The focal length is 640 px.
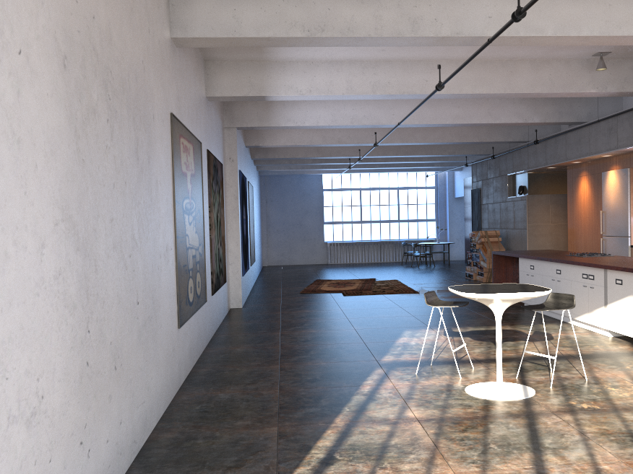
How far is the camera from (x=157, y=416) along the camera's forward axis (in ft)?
17.0

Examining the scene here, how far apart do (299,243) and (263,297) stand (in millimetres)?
11435

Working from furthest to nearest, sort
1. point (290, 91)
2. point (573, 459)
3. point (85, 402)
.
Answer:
point (290, 91) > point (573, 459) > point (85, 402)

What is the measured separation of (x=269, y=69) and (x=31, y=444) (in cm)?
750

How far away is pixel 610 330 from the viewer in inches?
318

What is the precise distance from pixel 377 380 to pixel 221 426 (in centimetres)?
187

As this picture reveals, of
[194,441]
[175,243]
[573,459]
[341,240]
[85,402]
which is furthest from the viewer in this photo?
[341,240]

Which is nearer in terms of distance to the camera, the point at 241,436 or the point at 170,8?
the point at 241,436

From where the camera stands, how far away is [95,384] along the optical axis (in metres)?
3.56

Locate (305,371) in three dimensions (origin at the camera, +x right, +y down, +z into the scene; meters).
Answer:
(-0.12, 1.44, 6.84)

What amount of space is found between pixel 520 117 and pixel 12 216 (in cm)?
1147

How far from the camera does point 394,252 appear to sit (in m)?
25.4

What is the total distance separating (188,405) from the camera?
566 cm

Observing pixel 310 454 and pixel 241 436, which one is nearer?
pixel 310 454

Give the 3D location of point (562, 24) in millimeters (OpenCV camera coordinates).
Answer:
(2560, -2219, 6629)

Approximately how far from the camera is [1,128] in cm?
248

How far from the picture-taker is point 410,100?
1240 centimetres

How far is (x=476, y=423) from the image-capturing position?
16.0 ft

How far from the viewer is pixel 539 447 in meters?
4.31

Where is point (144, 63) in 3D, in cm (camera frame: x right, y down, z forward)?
(-136, -138, 516)

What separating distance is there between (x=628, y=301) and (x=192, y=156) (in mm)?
5541

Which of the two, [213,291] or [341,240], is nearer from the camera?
[213,291]

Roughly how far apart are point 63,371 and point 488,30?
212 inches
